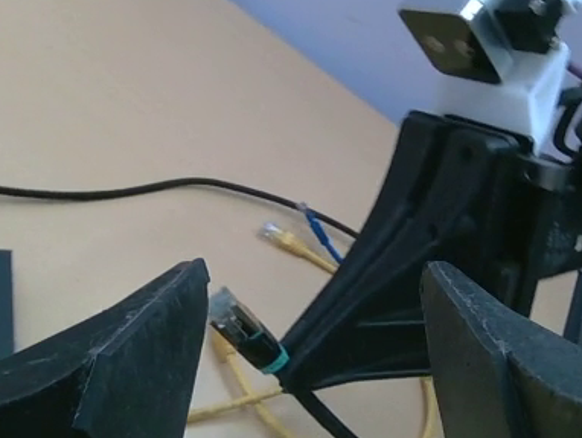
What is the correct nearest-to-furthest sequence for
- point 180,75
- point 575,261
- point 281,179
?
point 575,261, point 281,179, point 180,75

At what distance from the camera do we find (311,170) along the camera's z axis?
648mm

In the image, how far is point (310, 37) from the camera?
2.865ft

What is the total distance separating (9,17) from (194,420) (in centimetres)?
45.5

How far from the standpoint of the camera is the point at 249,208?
1.809 feet

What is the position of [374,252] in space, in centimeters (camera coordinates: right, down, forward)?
(3.4, 1.3, 23.9)

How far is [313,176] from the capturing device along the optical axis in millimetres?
640

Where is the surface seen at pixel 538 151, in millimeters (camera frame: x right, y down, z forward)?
(99, -27, 229)

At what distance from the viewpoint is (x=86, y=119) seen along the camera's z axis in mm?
542

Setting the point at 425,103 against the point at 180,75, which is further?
the point at 425,103

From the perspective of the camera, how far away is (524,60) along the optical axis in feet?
0.738

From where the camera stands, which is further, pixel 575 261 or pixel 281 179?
pixel 281 179

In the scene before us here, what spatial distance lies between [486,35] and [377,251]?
0.093 meters

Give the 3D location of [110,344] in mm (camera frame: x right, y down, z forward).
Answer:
(-27, 19, 93)

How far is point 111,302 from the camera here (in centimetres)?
41.4

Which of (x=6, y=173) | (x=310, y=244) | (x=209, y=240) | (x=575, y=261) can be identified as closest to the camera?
(x=575, y=261)

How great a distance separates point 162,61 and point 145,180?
21.6 centimetres

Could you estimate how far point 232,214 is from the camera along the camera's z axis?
1.758 ft

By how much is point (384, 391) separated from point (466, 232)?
0.874 feet

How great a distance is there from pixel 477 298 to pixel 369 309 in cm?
12.1

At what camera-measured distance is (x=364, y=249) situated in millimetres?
242
